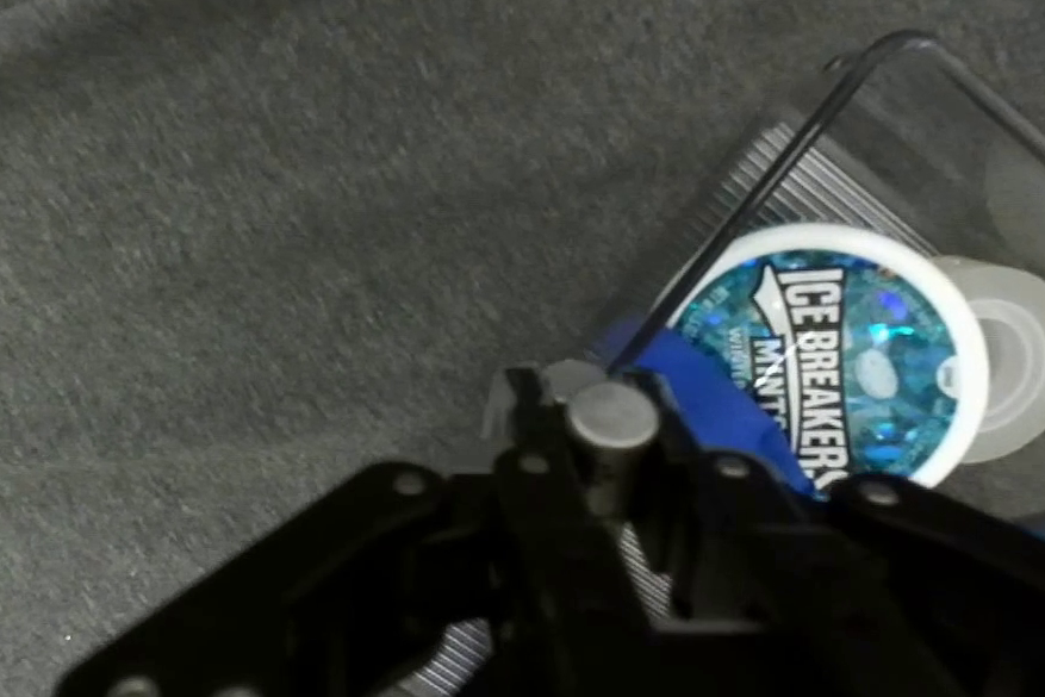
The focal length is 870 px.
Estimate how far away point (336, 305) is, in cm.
24.9
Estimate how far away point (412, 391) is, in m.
0.256
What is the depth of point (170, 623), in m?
0.092
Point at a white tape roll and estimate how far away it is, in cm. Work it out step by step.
Position in the image: (1032, 335)
Edge pixels: (1003, 266), (1028, 442)
Apparent size = sqrt((1028 - 1003)**2 + (442 - 266)**2) = 178 px
True size ~ 5.2 cm
Distance = focal length * true size / apparent size = 870 * 5.2 / 178 = 25.4 cm
